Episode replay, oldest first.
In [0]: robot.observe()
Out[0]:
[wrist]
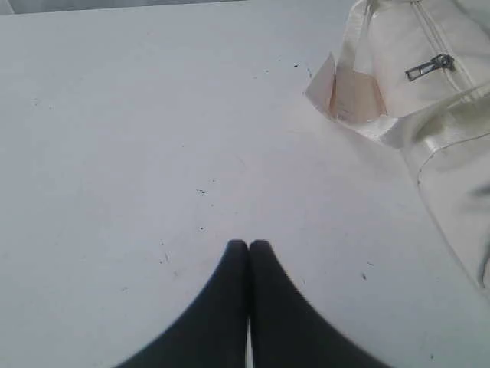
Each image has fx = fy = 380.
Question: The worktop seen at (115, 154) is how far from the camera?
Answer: 34.3 cm from the camera.

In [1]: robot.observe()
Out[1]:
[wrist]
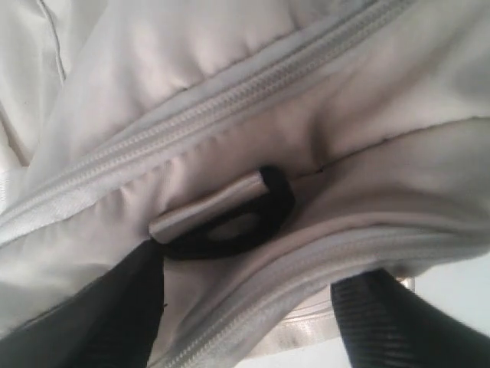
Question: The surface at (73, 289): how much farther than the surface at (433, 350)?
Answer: by 7.4 cm

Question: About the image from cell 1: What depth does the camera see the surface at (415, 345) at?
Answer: Looks like 6.8 cm.

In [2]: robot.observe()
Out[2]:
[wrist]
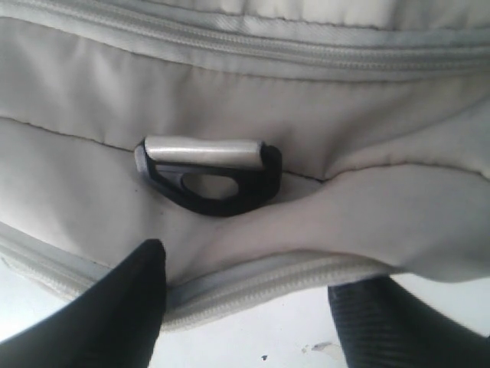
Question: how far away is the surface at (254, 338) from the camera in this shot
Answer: 28.1 cm or so.

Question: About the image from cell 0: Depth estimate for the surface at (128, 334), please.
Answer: Roughly 22.7 cm from the viewpoint.

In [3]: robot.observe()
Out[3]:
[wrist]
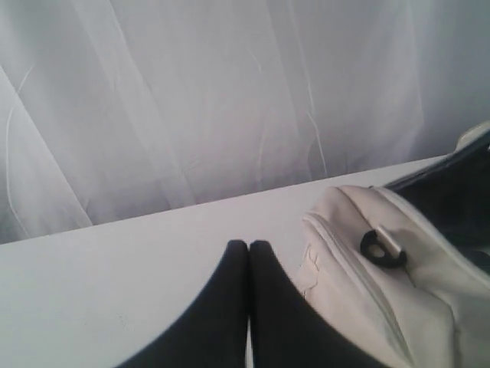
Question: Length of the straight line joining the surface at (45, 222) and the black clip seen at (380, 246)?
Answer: I get 83.8 cm.

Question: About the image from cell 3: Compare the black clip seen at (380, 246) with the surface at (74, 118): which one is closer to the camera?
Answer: The black clip seen at (380, 246) is the nearer one.

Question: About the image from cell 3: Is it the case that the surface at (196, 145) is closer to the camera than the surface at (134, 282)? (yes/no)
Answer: no

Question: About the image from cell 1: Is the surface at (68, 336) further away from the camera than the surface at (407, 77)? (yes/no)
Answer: no

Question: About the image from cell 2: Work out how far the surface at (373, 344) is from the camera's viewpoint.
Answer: Looks like 8.6 cm.

